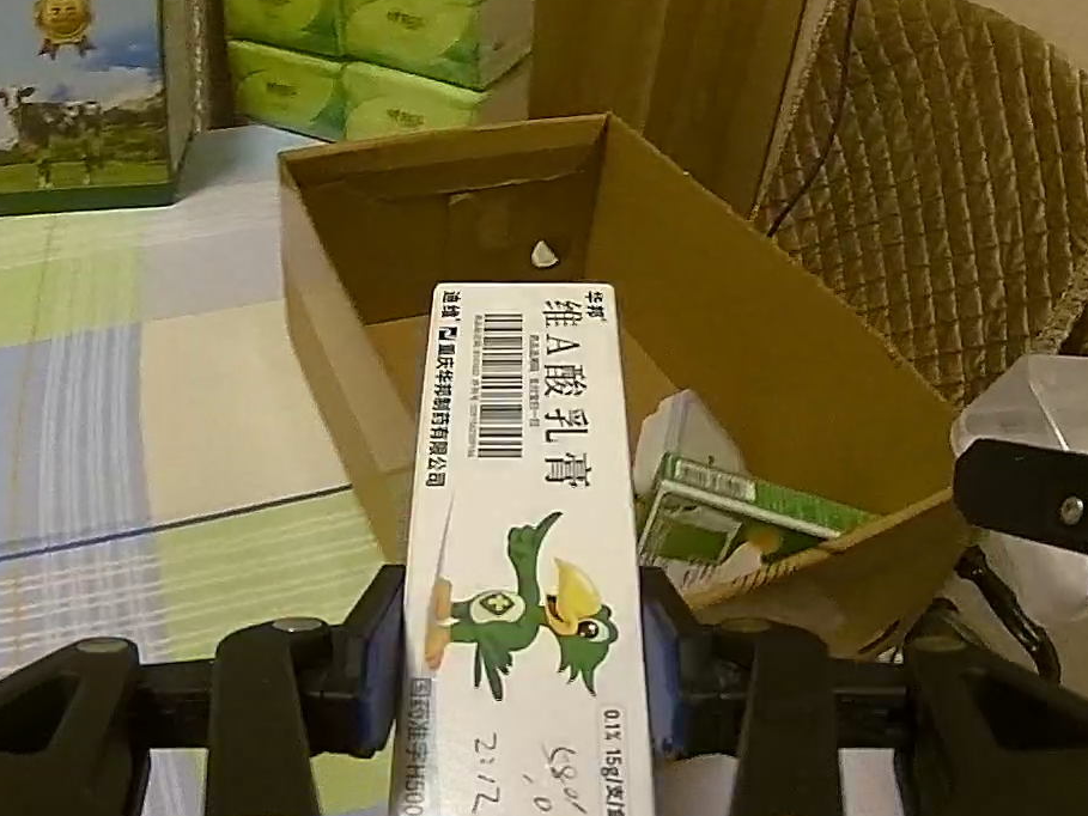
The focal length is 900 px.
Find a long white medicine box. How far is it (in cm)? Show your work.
Location: (533, 517)
Endpoints: (405, 555), (637, 555)
Size in pixels = 637 - 405 = 232 px
True size ≈ 3.8 cm
Depth = focal length × true size / size in pixels = 900 × 3.8 / 232 = 14.7 cm
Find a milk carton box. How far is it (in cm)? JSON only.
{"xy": [24, 74], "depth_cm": 55.7}
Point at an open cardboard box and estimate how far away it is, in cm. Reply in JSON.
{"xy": [790, 314], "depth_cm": 43.6}
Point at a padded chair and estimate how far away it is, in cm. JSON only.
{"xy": [946, 182], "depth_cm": 77.4}
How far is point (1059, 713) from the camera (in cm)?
7.4
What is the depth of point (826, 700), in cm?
8.2
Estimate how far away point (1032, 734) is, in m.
0.076
